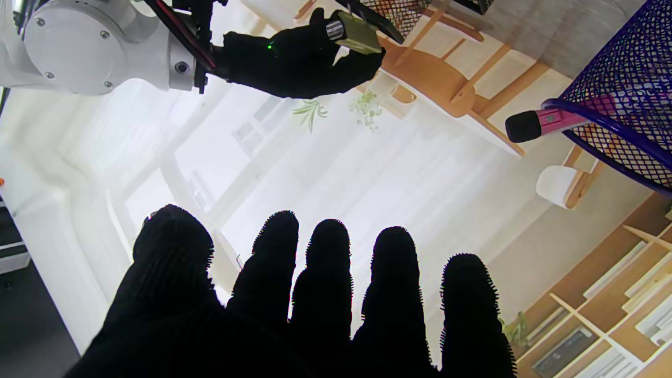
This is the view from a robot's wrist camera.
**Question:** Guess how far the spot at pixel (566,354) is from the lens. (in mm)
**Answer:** ~398 mm.

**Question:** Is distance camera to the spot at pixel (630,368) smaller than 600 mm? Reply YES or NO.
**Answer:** YES.

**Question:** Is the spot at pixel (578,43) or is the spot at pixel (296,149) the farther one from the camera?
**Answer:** The spot at pixel (296,149).

